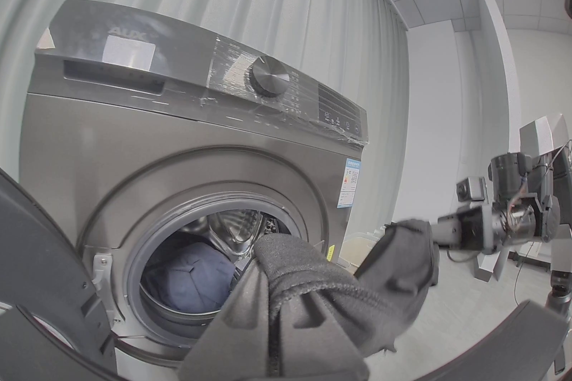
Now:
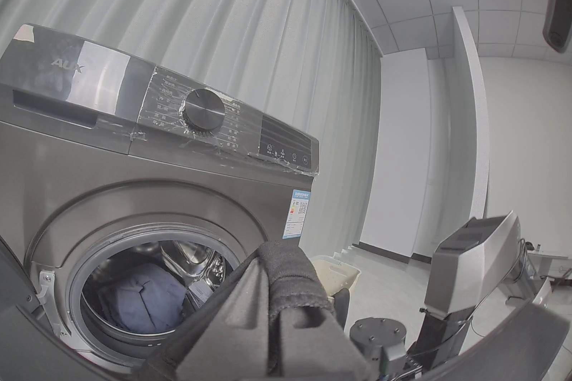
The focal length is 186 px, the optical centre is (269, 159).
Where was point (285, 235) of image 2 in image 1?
[339, 205]
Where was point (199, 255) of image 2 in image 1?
[242, 234]
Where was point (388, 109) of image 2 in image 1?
[417, 85]
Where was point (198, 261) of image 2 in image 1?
[243, 239]
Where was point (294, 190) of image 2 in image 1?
[347, 159]
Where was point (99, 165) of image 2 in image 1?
[168, 133]
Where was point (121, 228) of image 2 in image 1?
[189, 199]
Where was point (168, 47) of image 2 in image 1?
hidden
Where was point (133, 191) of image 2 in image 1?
[202, 159]
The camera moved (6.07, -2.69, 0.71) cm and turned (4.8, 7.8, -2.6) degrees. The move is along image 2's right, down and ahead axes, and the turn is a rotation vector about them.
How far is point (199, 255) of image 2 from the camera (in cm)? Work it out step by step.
Same point in image 1: (242, 234)
Lens distortion: too large to triangulate
Depth ≈ 58.4 cm
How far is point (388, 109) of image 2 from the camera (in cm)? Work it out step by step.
Same point in image 1: (417, 85)
Lens distortion: too large to triangulate
Depth ≈ 230.0 cm
